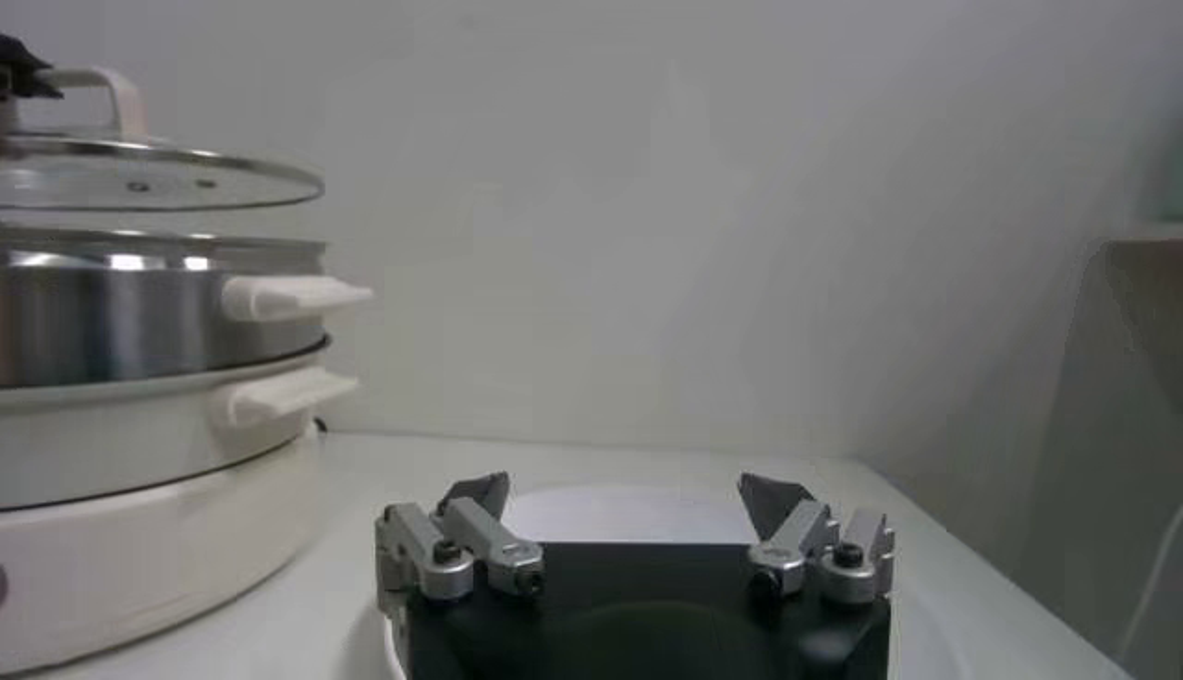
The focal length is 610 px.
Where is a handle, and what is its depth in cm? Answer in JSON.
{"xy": [261, 298], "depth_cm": 32.4}
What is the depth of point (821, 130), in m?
0.634
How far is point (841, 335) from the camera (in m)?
0.674
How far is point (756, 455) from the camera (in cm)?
69.7
